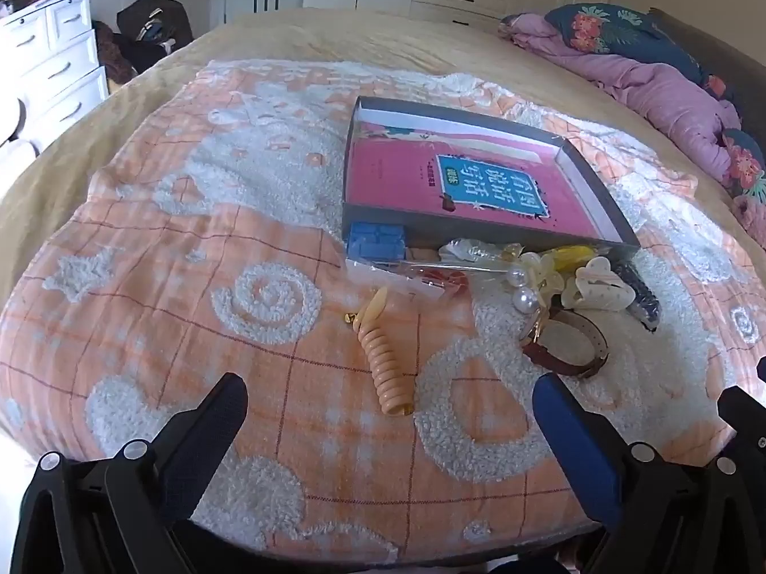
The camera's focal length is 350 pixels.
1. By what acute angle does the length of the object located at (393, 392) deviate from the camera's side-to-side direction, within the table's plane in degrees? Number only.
75
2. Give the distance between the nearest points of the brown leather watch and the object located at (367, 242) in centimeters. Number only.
10.5
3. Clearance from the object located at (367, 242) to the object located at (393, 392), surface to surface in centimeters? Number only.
4.0
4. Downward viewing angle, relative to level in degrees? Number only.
50
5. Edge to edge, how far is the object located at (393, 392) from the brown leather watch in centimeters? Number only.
9.0
